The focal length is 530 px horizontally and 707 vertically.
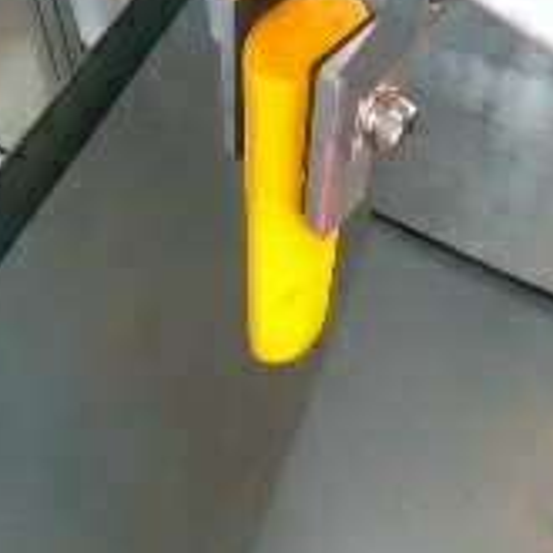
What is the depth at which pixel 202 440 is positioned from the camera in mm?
327

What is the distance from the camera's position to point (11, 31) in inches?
30.54

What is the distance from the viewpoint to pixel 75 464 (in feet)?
0.886

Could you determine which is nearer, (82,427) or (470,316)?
(82,427)

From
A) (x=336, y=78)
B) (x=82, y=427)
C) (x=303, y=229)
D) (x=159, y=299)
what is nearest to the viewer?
(x=336, y=78)

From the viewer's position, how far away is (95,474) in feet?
0.910

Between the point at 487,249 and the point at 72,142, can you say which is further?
the point at 487,249

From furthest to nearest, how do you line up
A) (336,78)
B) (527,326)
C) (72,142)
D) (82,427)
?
(527,326)
(72,142)
(82,427)
(336,78)

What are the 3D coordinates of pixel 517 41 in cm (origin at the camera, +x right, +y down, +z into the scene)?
(19.5, -14.3, 42.8)

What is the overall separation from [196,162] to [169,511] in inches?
6.41

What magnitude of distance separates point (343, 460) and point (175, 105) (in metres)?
0.221

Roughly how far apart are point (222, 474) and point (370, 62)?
26.6 cm

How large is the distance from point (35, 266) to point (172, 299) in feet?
0.273

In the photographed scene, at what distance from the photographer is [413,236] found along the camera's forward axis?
0.476 metres

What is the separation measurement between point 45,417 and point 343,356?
234 mm

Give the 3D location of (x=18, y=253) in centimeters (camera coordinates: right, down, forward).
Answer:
(-12.9, -0.9, 25.7)

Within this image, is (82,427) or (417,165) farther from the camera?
(417,165)

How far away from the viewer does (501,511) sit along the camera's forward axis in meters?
0.373

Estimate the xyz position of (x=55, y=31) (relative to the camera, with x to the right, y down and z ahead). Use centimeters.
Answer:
(-35.6, -29.6, 82.6)

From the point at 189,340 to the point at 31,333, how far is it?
0.096 metres

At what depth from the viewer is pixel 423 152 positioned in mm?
456

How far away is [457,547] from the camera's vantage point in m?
0.361

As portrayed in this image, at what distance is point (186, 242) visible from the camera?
32.9cm
